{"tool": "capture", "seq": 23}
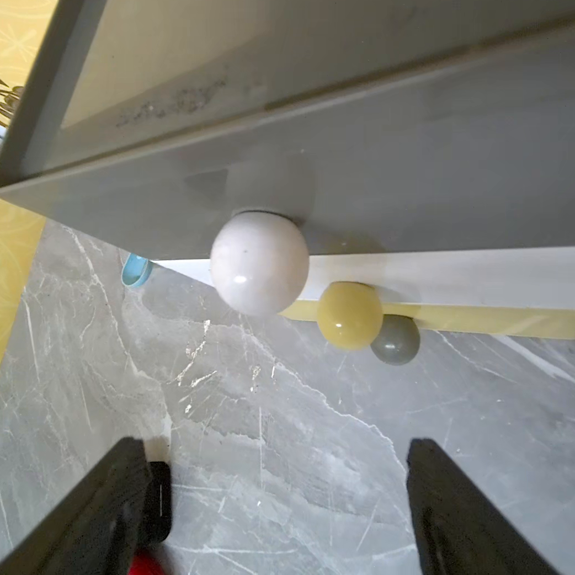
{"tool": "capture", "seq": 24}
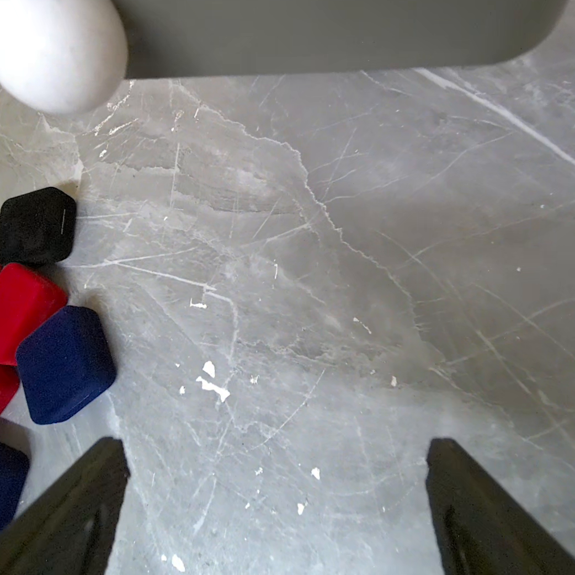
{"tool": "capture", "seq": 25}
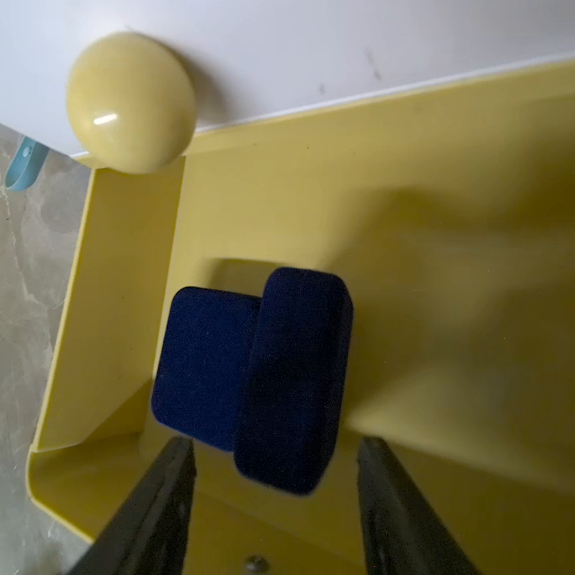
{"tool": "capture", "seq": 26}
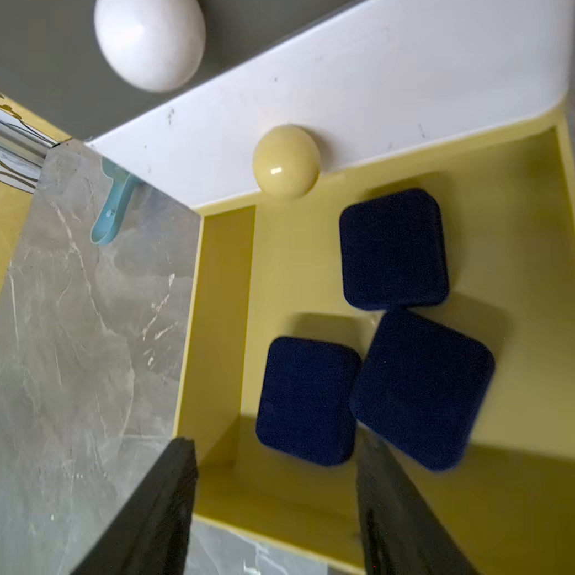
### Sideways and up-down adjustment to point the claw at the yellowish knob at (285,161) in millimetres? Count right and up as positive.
[5, 50]

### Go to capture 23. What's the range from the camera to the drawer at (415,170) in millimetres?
76

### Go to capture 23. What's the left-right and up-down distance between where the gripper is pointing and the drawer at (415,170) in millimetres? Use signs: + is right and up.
[29, 67]

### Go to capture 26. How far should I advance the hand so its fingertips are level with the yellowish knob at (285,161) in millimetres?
83

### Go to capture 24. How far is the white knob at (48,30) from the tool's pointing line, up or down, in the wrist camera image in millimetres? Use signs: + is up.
90

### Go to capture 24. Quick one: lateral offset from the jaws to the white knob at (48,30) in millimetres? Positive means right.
-43

